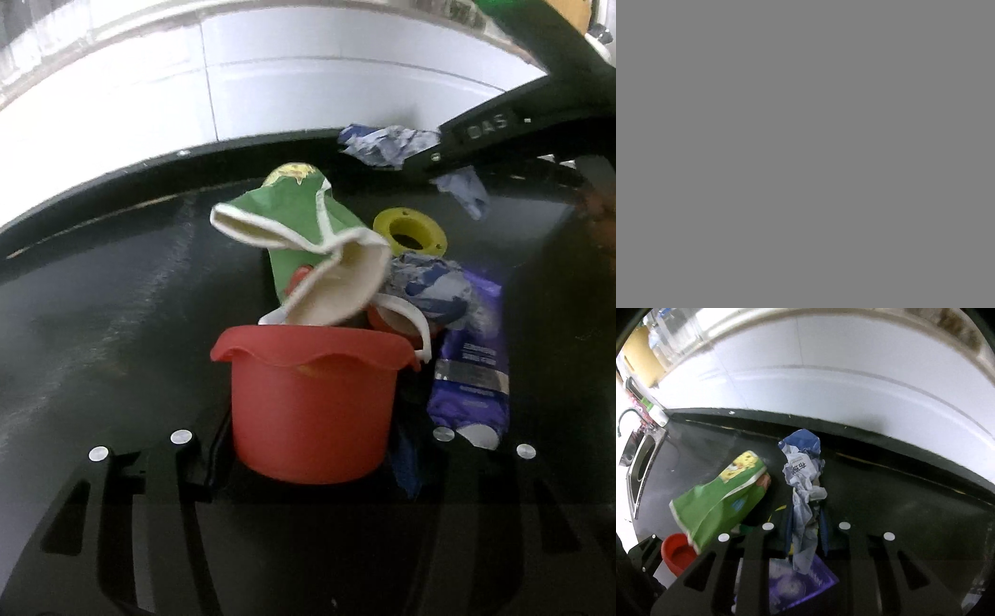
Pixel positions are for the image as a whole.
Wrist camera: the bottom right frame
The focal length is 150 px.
Estimate the camera's range to the long crumpled blue-white paper @ [805, 485]. (in cm) Roughly is fine. Answer: About 11 centimeters
Find the distance between the green carton @ [722, 497] and the camera. (in cm) Roughly is fine. Answer: About 13 centimeters
What's the distance from my viewpoint to pixel [730, 433]? (in cm) Roughly is fine. Answer: About 25 centimeters
please estimate depth for pixel [896, 367]
(in cm) Roughly is fine. Answer: About 8 centimeters
Which object, pixel [686, 448] or pixel [761, 420], has more distance to the camera? Answer: Pixel [686, 448]
Looking at this photo, is pixel [711, 367] farther from the camera than pixel [850, 375]? Answer: Yes
